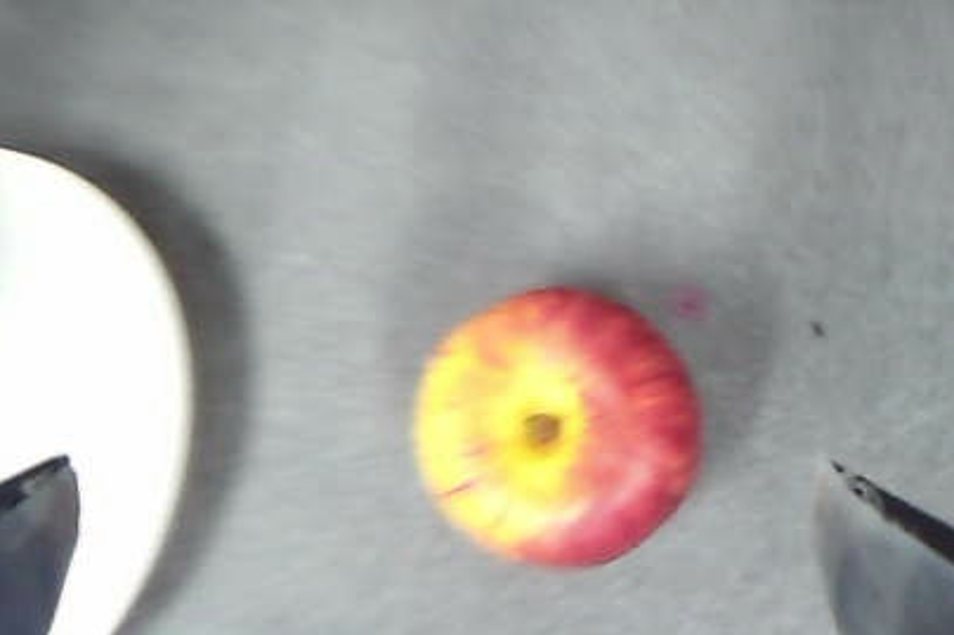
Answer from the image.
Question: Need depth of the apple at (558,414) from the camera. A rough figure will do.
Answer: 0.26m.

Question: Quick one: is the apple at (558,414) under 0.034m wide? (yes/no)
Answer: no

